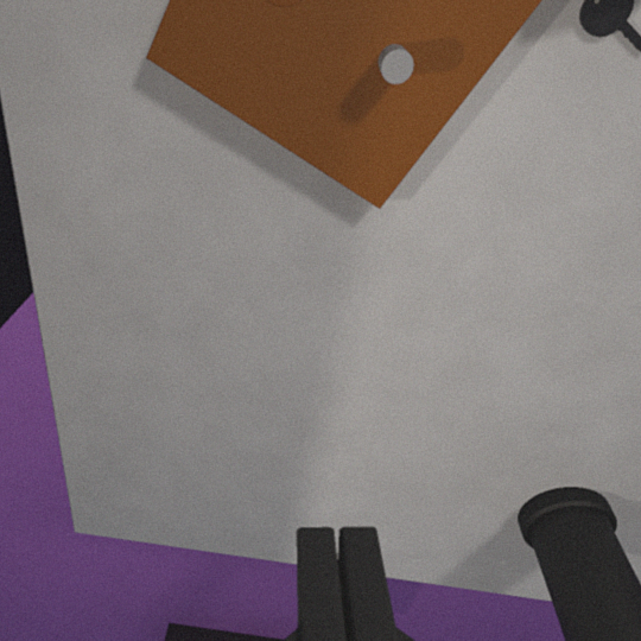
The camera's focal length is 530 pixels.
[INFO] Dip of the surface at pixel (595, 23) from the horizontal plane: 0°
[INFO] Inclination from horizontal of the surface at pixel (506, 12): 0°
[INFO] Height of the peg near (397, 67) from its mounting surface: 1 inch
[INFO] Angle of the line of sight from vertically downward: 34°
